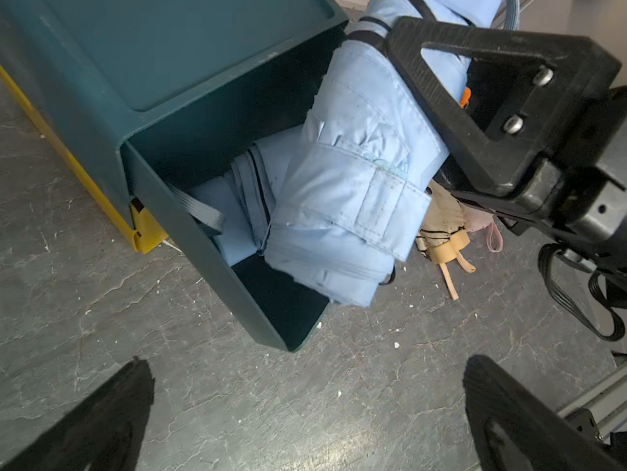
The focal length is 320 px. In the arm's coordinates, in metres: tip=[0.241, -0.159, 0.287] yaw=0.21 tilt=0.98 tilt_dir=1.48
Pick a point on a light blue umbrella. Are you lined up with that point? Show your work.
Light blue umbrella: pixel (346, 181)
Where the gripper would land if lowered straight down: (197, 369)
Error right in the image ≈ 0.017 m
Error up in the image ≈ 0.066 m
Image right, in the arm's axes = (cos(yaw), sin(yaw)) = (cos(0.21), sin(0.21)) = (0.978, 0.208)
Image up, in the arm's axes = (-sin(yaw), cos(yaw)) = (-0.208, 0.978)
Move = error right * image right + error up * image up = 0.017 * (0.978, 0.208) + 0.066 * (-0.208, 0.978) = (0.003, 0.068) m
Goal = tip + move = (0.241, -0.159) + (0.003, 0.068) = (0.244, -0.091) m
Distance to move = sqrt(0.003^2 + 0.068^2) = 0.068 m
Lined up (within 0.02 m)? 0.068 >= 0.02, so no
